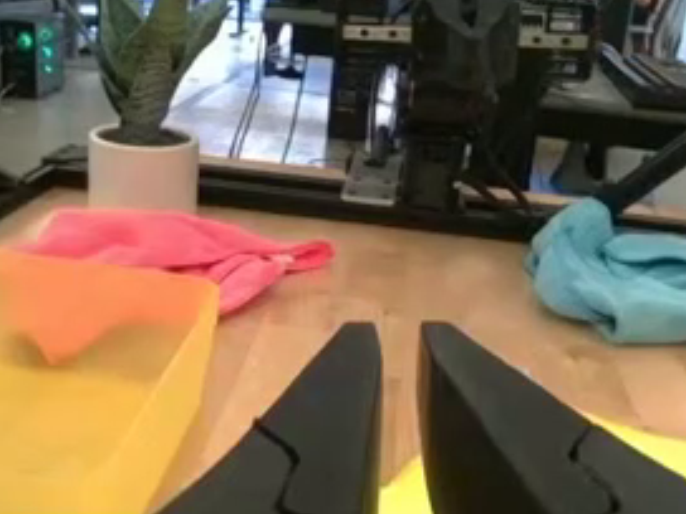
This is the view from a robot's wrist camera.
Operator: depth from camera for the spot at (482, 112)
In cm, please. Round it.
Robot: 74 centimetres
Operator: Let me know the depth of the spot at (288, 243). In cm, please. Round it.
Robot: 71 centimetres
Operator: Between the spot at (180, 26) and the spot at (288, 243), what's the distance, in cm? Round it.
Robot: 20 centimetres
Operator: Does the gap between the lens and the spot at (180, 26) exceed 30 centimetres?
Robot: Yes
